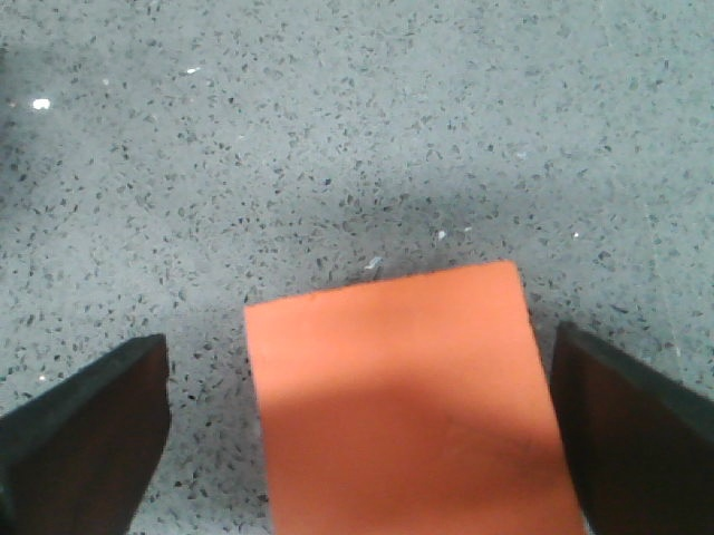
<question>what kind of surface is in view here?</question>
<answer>Grey speckled surface</answer>
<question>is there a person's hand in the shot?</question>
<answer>No, no hand visible</answer>
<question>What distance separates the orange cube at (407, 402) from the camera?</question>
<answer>Approx. 107 millimeters</answer>
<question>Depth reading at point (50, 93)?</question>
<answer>Approx. 192 millimeters</answer>
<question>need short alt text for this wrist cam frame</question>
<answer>An orange block between two dark, blurry gripper fingers on a speckled grey surface.</answer>
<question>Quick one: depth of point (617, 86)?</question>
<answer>Approx. 203 millimeters</answer>
